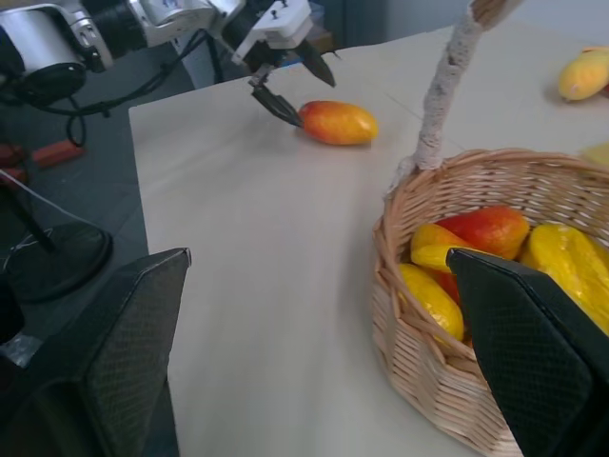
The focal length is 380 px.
Of point x=337, y=307 and point x=181, y=274, which sits deeper in the scene?
point x=337, y=307

How much more depth does point x=258, y=305 have than point x=336, y=432? In centimeters, please.
7.7

Estimate how far from the lens point x=381, y=288 is. In centimeters, please.
21.1

is point x=520, y=368 closer than 5 centimetres to the camera
Reply YES or NO.
NO

Distance of point x=249, y=351 from the lens? In centimeters, please.
28.4

how far is point x=249, y=351 from point x=258, y=305 in real life
In centimeters, please.
4.2

